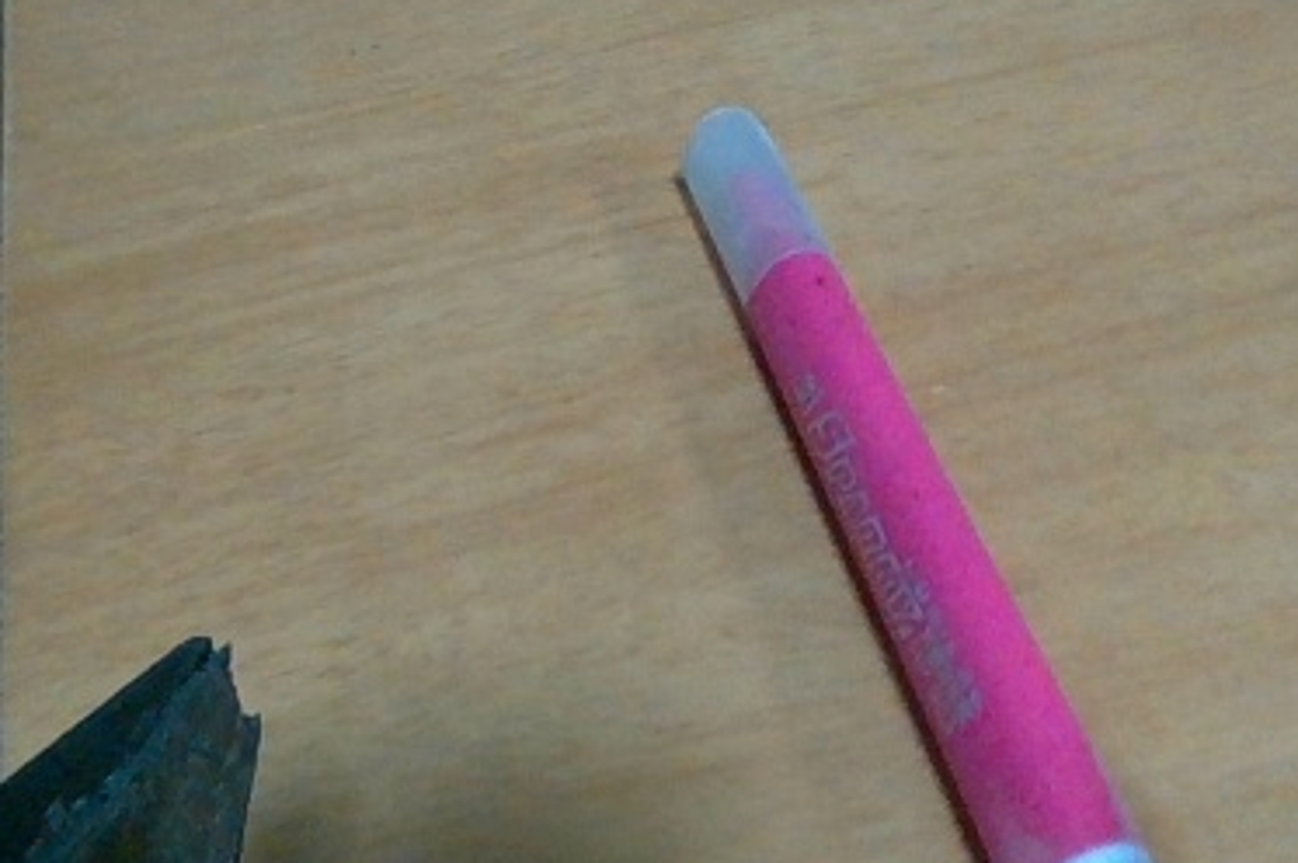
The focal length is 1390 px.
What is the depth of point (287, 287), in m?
0.216
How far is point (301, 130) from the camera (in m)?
0.244
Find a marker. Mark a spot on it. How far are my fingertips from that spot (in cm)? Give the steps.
Where the fingertips would meet: at (781, 712), depth ≈ 10.2 cm
Marker: at (913, 523), depth ≈ 16.5 cm
Ahead = object depth - fingertip depth = 16.5 - 10.2 = 6.3 cm
Right of the fingertips ≈ 2.1 cm
Down from the fingertips ≈ -0.9 cm
Distance = √(ahead² + right² + down²) = √(6.3² + 2.1² + (-0.9)²) = 6.7 cm
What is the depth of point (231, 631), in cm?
17.4
